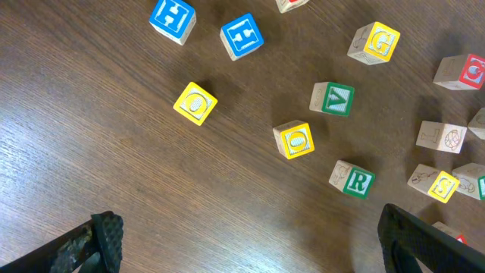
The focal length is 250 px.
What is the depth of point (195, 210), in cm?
27.7
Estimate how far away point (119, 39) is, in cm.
23.8
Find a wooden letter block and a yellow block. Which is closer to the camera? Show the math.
Wooden letter block: pixel (195, 102), depth: about 22.8 cm
Yellow block: pixel (447, 183), depth: about 27.9 cm
Comparison: 22.8 < 27.9
Closer: wooden letter block
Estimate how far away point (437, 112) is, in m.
0.297
